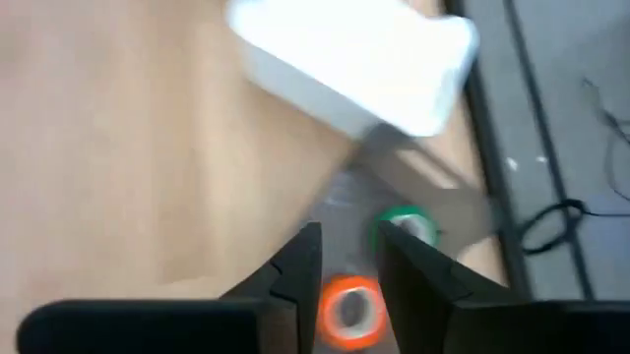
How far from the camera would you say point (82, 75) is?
0.28 m

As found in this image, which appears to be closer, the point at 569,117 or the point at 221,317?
the point at 221,317

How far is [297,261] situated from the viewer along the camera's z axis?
0.243 ft

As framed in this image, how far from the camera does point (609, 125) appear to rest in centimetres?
165.3

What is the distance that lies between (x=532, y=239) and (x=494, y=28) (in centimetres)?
105.8

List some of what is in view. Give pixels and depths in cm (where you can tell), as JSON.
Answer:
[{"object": "orange tape roll", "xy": [346, 307], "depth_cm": 28.4}, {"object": "green tape roll", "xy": [406, 224]}]

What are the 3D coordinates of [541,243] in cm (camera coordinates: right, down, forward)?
(98.5, 28.3, 138.3)

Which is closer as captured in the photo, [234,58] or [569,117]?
[234,58]

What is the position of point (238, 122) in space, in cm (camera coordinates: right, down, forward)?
(-7.8, -5.6, 31.3)

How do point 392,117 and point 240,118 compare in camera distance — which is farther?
point 240,118

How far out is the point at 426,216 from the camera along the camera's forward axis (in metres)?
0.31

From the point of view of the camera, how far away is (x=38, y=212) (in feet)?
0.85

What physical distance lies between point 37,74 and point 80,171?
0.10 metres

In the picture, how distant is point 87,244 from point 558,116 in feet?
6.43

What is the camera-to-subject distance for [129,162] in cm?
28.2

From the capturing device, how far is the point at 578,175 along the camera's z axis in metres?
1.54

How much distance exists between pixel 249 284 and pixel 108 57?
1.058 feet

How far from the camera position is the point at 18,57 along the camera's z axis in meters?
0.28
